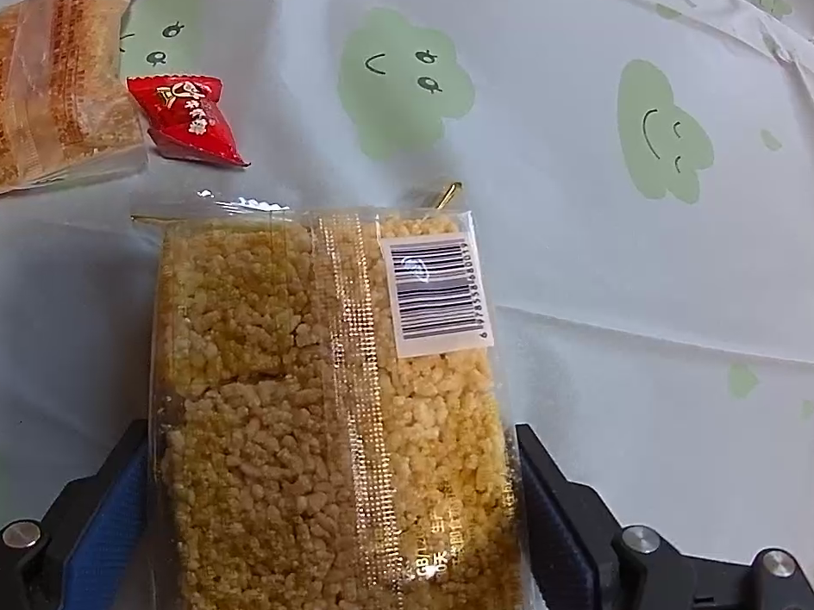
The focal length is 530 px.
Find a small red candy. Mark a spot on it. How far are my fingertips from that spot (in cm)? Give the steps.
Where the fingertips would meet: at (334, 430), depth ≈ 12.9 cm
Small red candy: at (188, 120), depth ≈ 13.7 cm
Ahead = object depth − fingertip depth = 13.7 − 12.9 = 0.8 cm
Right of the fingertips ≈ -4.0 cm
Down from the fingertips ≈ -8.2 cm
Total distance = √(ahead² + right² + down²) = √(0.8² + (-4.0)² + (-8.2)²) = 9.2 cm
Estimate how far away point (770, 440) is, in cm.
11.4
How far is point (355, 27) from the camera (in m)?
0.167
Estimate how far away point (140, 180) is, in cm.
13.9
